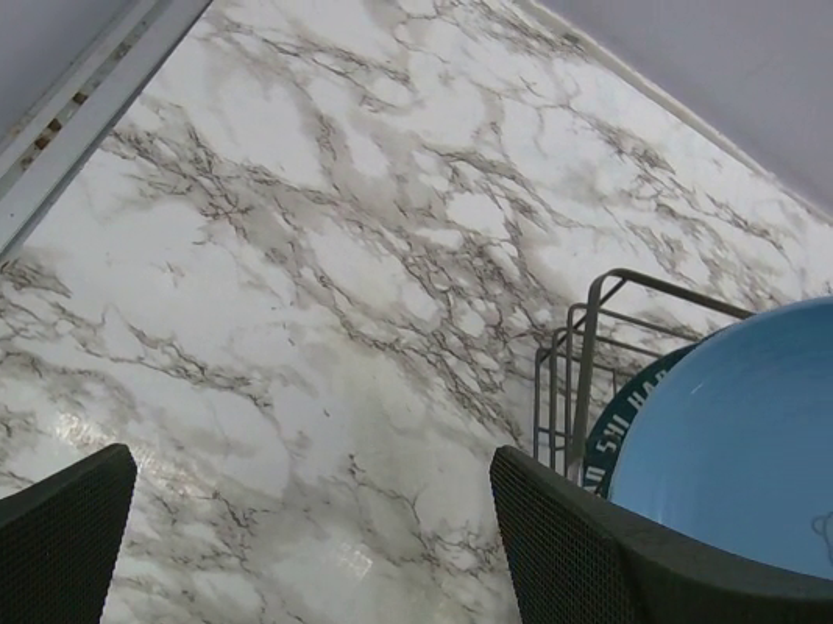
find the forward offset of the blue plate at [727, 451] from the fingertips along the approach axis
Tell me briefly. Estimated 72 millimetres.
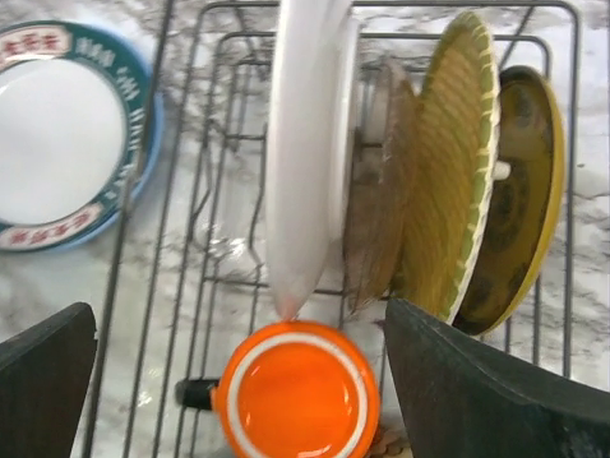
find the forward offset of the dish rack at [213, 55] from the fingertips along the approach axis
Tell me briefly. Estimated 314 millimetres.
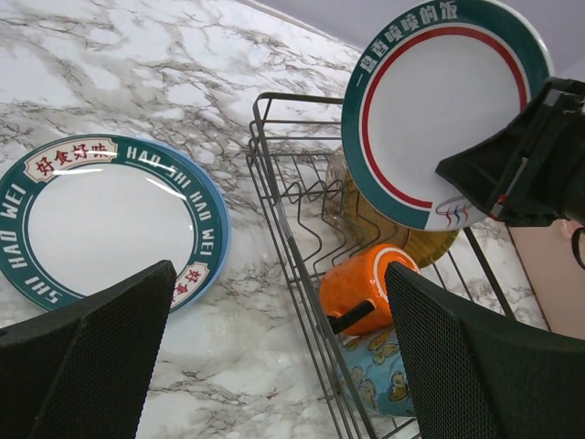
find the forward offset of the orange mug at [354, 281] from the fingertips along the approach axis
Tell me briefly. Estimated 112 millimetres.
